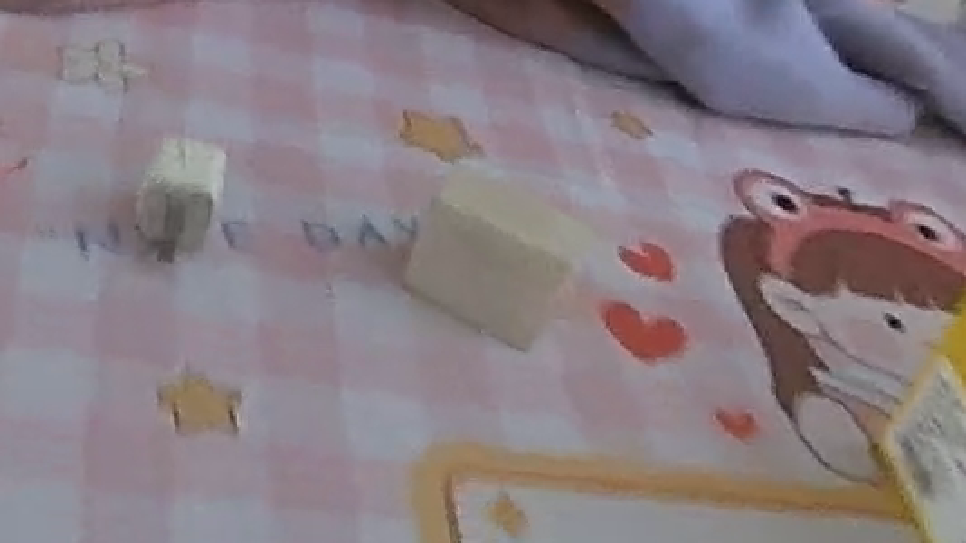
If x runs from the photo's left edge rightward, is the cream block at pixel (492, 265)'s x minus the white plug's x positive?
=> yes
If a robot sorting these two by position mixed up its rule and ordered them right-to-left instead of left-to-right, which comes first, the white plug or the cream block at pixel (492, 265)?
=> the cream block
